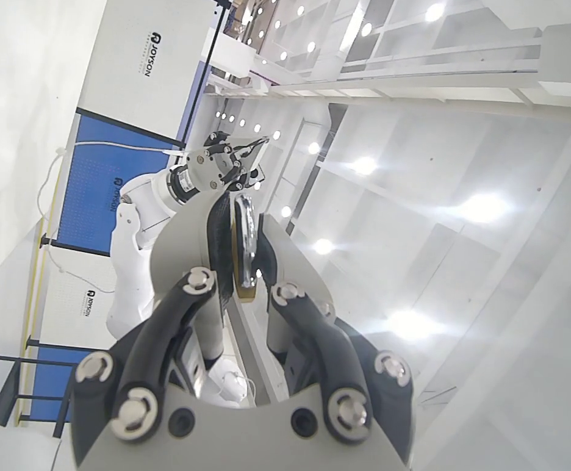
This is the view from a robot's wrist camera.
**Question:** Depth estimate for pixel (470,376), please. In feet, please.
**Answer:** 12.9 feet

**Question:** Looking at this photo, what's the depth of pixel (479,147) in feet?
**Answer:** 14.3 feet

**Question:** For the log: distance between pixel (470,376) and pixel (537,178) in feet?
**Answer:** 8.6 feet

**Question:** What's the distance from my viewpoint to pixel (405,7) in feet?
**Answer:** 16.5 feet

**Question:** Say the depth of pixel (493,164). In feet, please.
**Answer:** 13.8 feet

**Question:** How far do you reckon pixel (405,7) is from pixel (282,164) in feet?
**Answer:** 12.8 feet

